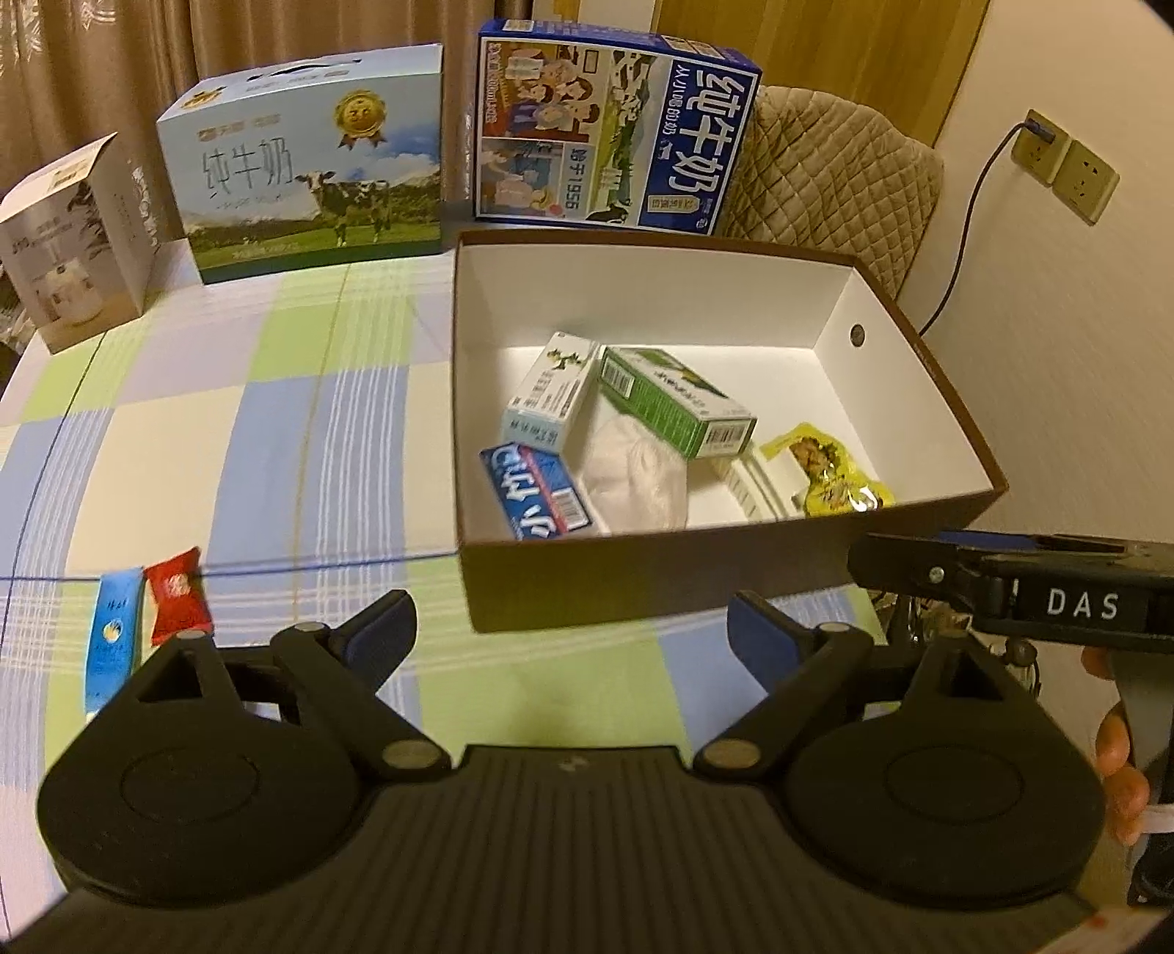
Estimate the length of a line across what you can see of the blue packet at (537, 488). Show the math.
Physical size ≈ 4.6 cm
Edges: (501, 504), (568, 475)
Apparent size = √((568 - 501)² + (504 - 475)²) = 73 px
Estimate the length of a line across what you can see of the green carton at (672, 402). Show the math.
Physical size ≈ 12.6 cm
Edges: (603, 353), (742, 452)
Apparent size = √((742 - 603)² + (452 - 353)²) = 171 px
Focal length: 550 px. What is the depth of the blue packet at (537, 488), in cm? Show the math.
Depth = focal length × physical size / apparent size = 550 × 4.6 / 73 = 34.7 cm
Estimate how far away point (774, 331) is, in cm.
47.5
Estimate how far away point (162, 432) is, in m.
0.362
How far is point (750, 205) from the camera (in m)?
0.613
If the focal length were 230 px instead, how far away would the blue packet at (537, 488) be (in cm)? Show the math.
Depth = focal length × physical size / apparent size = 230 × 4.6 / 73 = 14.5 cm
